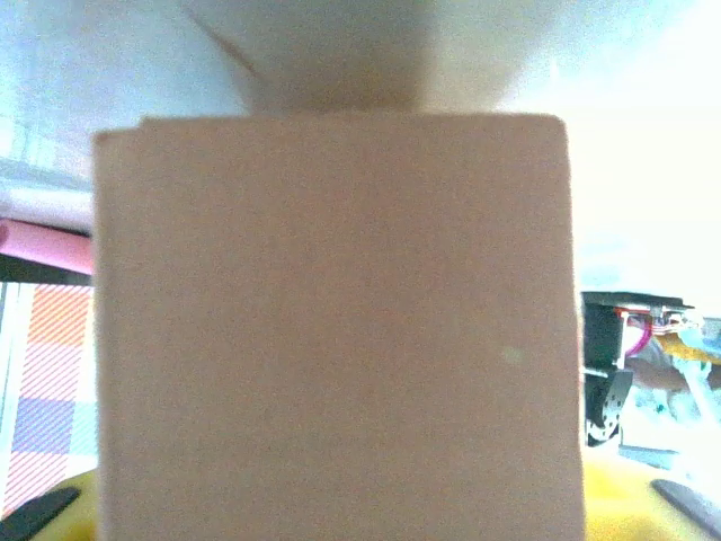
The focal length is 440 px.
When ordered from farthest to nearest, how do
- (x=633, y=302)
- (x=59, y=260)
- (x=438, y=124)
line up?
1. (x=633, y=302)
2. (x=59, y=260)
3. (x=438, y=124)

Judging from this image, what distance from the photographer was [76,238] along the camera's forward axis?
0.315m

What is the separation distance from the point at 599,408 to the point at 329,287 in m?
0.472

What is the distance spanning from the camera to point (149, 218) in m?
0.048

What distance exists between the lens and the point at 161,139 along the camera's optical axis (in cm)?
4.7

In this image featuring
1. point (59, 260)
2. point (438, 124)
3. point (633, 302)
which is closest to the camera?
point (438, 124)

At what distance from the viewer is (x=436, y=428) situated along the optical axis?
1.96 inches

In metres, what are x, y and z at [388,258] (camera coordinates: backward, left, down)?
(-0.050, -0.004, -0.001)

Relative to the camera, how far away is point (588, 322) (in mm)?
450

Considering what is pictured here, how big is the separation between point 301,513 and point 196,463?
0.51 inches

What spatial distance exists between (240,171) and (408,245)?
0.80 inches

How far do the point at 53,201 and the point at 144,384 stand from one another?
7.18 inches

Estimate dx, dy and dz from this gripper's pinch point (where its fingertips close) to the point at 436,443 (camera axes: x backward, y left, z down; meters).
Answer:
(0.043, -0.008, -0.016)

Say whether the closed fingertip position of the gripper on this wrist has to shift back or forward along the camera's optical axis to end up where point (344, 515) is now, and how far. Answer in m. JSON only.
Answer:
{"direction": "back", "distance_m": 0.043}

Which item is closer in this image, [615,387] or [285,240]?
[285,240]

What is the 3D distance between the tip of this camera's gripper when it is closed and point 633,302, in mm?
384

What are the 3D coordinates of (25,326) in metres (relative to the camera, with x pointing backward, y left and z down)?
(-0.708, 0.533, 0.088)

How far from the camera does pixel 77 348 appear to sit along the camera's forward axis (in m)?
0.718

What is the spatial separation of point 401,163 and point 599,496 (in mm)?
53

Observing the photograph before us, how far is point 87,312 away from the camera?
0.721 m

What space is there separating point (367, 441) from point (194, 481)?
0.78 inches

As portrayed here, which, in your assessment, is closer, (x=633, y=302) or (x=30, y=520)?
(x=30, y=520)

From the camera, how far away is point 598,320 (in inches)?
17.72

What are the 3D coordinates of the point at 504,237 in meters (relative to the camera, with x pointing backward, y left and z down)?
(-0.050, -0.017, -0.004)

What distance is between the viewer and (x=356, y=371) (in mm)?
50

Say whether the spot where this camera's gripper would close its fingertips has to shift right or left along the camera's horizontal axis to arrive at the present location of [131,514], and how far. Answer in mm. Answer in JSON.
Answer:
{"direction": "left", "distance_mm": 26}

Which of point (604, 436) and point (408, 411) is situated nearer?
point (408, 411)
